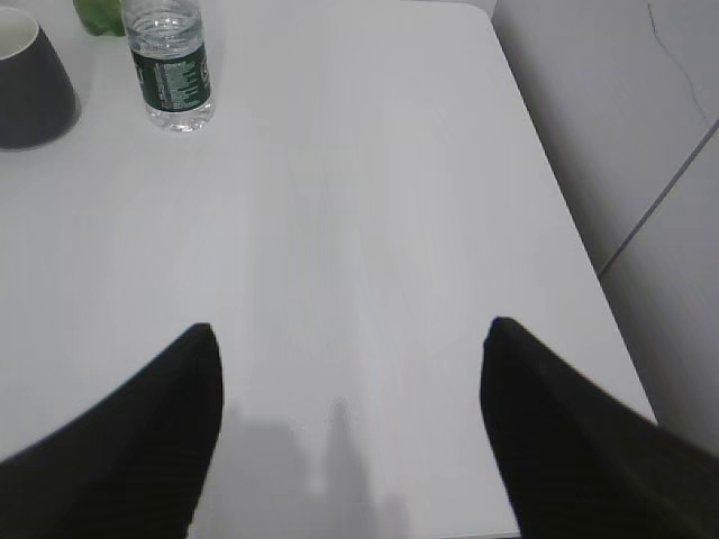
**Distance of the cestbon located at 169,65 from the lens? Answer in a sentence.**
The depth of the cestbon located at 169,65 is 41.6 centimetres.

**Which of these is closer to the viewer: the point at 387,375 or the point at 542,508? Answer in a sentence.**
When the point at 387,375 and the point at 542,508 are compared by distance to the camera, the closer is the point at 542,508.

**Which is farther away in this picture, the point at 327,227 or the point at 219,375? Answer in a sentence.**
Of the pair the point at 327,227 and the point at 219,375, the one farther out is the point at 327,227.

